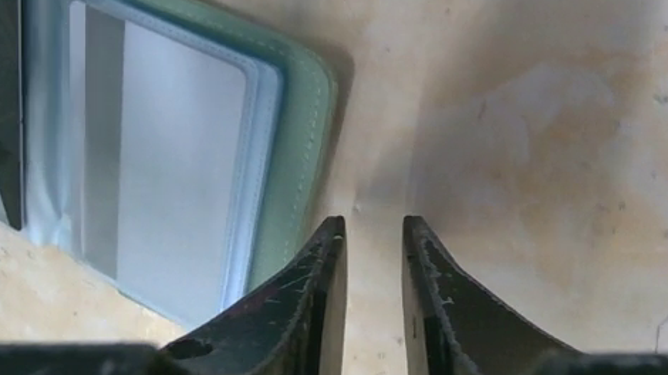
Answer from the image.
When the card holder at pixel <175, 98> is dragged toward the photo's centre, which side of it trails, right or left?
a) left
b) right
=> a
As a diptych made by cutting this image in two, which panel shows the card holder at pixel <175, 98>, right or left?
a) right
b) left
=> b
